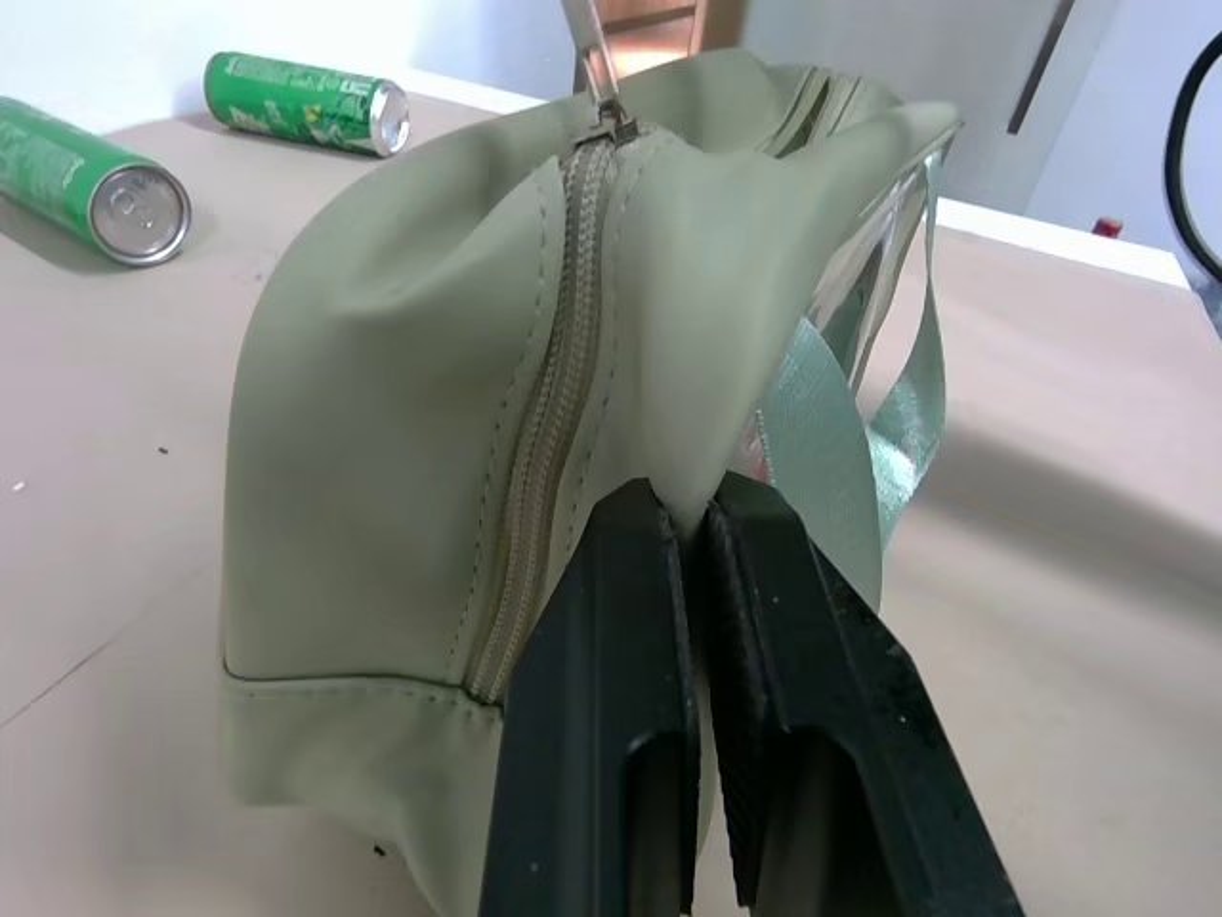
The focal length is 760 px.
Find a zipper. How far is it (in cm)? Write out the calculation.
Location: (562, 386)
Opposite edges: (496, 702), (605, 130)
Apparent span = √((605 − 496)² + (702 − 130)²) = 582 px
Real span ≈ 8.6 cm
Depth = focal length × real span / apparent span = 760 × 8.6 / 582 = 11.2 cm
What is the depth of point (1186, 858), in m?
0.200
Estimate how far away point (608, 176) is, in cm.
9.9
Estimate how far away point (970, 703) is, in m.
0.233
